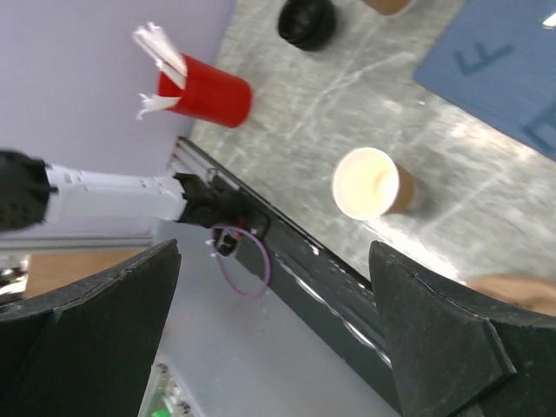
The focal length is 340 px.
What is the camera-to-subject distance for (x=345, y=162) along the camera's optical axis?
0.434m

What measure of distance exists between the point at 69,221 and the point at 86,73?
33.3 centimetres

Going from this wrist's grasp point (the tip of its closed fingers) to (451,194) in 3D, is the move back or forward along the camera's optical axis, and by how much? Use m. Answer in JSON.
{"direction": "forward", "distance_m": 0.284}

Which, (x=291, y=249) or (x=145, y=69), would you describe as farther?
(x=145, y=69)

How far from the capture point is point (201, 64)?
0.621 m

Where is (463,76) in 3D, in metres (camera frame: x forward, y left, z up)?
(0.423, -0.224, 0.162)

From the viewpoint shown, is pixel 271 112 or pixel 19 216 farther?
pixel 271 112

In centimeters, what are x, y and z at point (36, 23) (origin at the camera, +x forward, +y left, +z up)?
(58.6, 42.9, 31.7)

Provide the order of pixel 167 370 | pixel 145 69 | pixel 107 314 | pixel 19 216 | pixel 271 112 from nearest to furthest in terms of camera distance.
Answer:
pixel 107 314, pixel 19 216, pixel 271 112, pixel 145 69, pixel 167 370

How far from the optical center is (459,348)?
0.234 ft

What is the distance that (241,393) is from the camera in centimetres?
66.4

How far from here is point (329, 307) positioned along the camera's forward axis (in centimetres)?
54.0

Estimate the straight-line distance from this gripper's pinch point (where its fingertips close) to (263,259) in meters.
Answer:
0.499

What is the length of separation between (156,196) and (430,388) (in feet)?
1.684

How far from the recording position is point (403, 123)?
1.577 feet

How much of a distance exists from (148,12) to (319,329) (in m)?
0.694

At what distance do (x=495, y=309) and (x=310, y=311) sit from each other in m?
0.510

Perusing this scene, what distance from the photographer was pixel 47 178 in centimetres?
43.6

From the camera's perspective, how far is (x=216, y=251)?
0.723 m

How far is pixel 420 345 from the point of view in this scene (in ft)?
0.300

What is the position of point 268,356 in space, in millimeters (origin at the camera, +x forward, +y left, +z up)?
(620, 29, -273)

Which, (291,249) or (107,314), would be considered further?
(291,249)

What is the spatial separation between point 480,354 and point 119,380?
9.3 cm

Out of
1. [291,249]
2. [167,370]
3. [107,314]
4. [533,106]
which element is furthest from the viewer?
[167,370]

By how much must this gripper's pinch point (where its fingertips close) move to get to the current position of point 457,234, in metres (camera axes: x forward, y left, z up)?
(0.275, -0.221, -0.017)

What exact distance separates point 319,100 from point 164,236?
1.800ft

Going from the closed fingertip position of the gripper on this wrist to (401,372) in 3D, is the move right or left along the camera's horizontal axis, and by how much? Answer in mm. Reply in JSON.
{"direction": "right", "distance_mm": 42}
